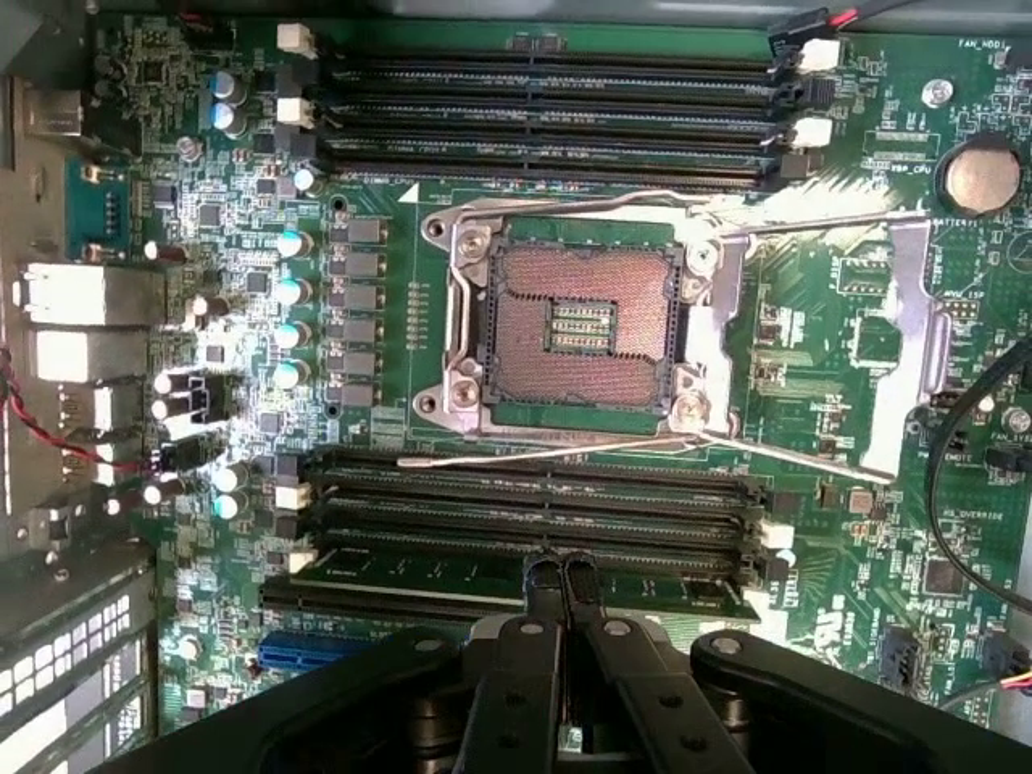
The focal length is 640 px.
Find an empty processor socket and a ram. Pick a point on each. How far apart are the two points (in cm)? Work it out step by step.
Empty processor socket: at (573, 323), depth ~ 19.8 cm
Ram: at (413, 568), depth ~ 19.5 cm
Offset in the image plane ~ 9.0 cm
Depth offset = 19.8 - 19.5 = 0.3 cm
Total distance = sqrt(offset in the image plane**2 + depth offset**2) = sqrt(9.0**2 + 0.3**2) = 9.0 cm
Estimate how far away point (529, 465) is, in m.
0.203
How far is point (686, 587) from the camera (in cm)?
19.4
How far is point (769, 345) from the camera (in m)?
0.195
